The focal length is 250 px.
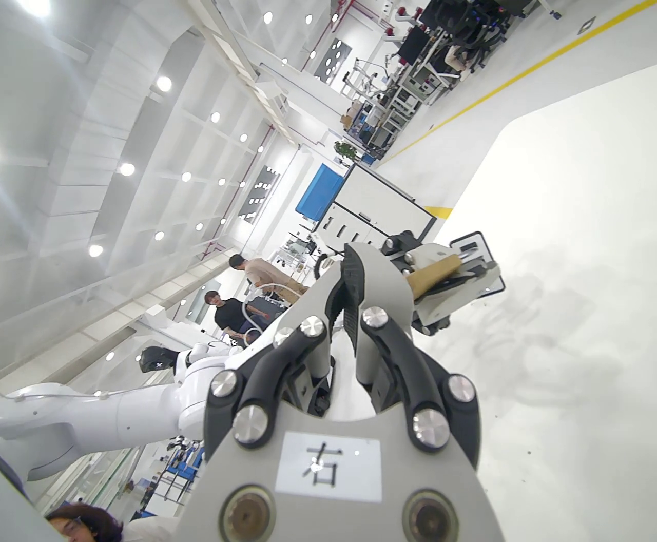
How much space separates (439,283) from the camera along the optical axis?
0.475ft

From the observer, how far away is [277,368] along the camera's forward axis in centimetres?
7.3

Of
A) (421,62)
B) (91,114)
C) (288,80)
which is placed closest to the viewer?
(91,114)

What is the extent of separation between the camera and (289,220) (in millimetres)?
6192

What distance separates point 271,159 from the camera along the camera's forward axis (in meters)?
6.047

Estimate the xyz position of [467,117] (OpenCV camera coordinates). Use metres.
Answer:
(1.554, -1.677, 2.797)

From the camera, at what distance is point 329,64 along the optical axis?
18.725 feet

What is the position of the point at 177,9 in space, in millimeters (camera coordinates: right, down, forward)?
(-1670, -2660, 2298)

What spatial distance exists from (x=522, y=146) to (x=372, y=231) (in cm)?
173.2

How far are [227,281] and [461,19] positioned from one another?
255.53 inches

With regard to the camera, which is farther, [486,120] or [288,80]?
[288,80]

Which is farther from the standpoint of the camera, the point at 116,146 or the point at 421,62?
the point at 421,62

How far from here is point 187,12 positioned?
2.412 metres

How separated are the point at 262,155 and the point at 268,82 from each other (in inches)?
75.07

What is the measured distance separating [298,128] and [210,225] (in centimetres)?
323.4

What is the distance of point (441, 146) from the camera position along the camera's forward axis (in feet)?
10.307

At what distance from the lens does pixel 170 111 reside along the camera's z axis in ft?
10.456

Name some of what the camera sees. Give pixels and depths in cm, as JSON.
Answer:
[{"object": "lock", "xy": [432, 274], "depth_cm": 13.8}]
